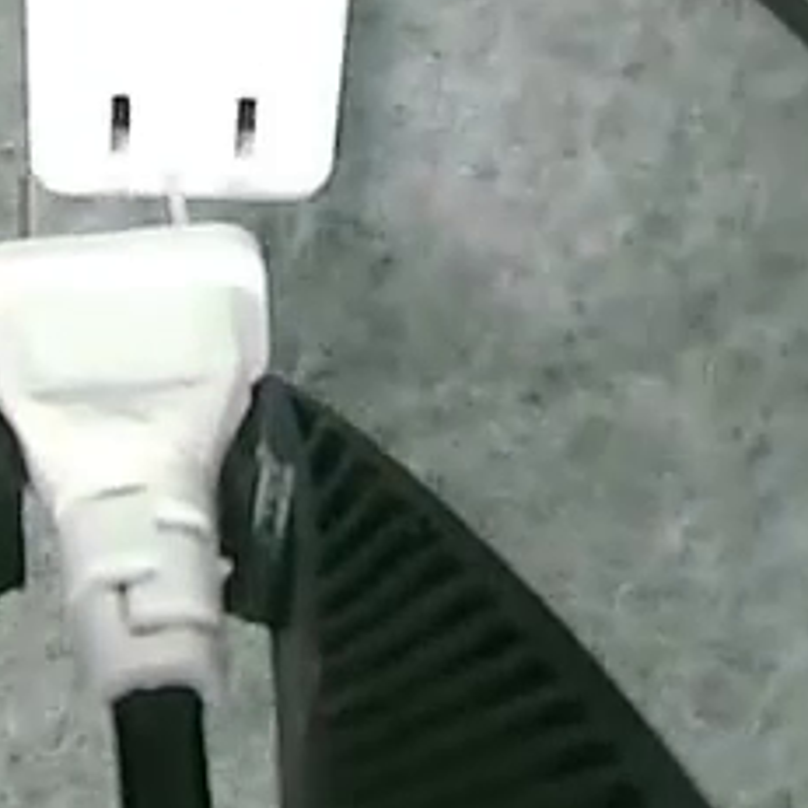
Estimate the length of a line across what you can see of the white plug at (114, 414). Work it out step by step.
Physical size ≈ 3.6 cm
Edges: (107, 231), (125, 696)
Size in the image = sqrt((125 - 107)^2 + (696 - 231)^2) = 465 px
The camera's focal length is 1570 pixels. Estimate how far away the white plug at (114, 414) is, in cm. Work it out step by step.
Distance = focal length * physical size / size in the image = 1570 * 3.6 / 465 = 12.2 cm
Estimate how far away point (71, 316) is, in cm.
12.5
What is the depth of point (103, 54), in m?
0.145
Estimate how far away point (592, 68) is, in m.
0.171
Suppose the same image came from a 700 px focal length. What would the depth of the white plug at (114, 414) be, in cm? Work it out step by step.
Distance = focal length * physical size / size in the image = 700 * 3.6 / 465 = 5.4 cm
